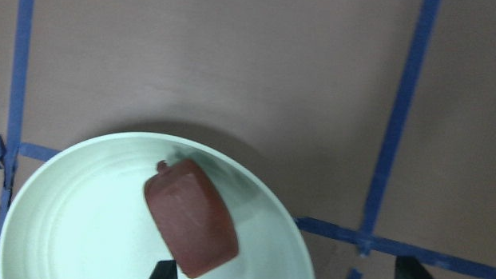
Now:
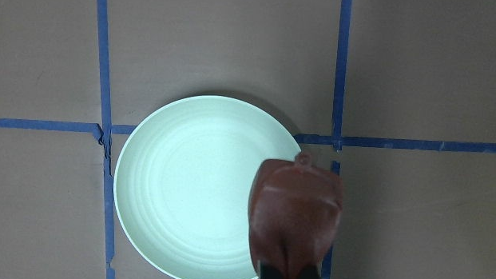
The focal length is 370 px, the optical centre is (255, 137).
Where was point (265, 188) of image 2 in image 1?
moved
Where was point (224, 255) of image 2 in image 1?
out of view
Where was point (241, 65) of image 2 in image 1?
[238, 94]
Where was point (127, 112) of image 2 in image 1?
[47, 127]
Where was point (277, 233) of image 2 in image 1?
moved
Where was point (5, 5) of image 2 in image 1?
out of view
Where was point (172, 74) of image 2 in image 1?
[127, 85]
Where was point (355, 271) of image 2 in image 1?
out of view
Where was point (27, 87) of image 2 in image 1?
out of view
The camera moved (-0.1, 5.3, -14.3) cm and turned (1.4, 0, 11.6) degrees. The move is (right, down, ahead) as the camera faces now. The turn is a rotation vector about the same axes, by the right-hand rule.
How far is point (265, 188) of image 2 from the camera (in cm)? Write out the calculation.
Match in image 1: it moved, so can't triangulate
Depth ≈ 15.9 cm
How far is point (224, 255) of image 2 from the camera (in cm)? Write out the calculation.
Match in image 1: out of view, so can't triangulate
Depth ≈ 39.9 cm
